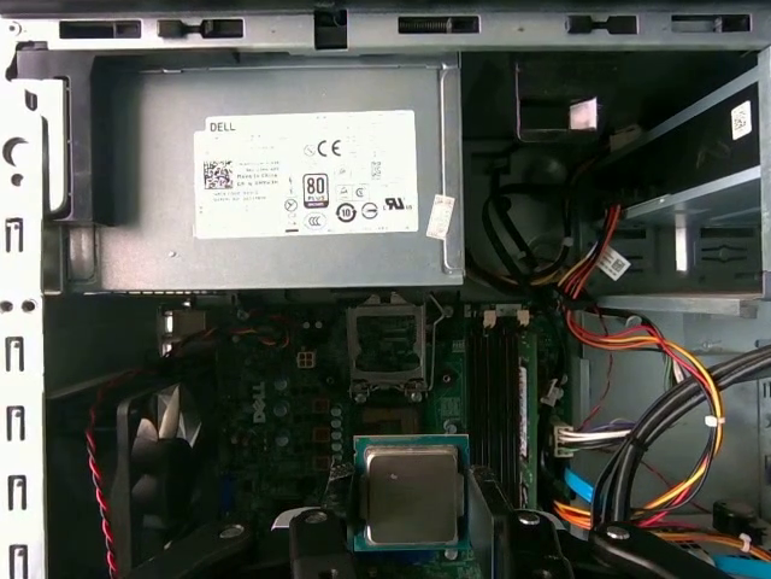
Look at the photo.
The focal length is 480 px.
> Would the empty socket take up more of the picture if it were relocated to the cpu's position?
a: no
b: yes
b
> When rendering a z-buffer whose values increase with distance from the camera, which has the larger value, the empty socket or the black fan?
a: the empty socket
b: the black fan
a
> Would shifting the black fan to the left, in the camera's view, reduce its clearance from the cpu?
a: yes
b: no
b
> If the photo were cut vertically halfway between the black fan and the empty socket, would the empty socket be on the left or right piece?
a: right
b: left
a
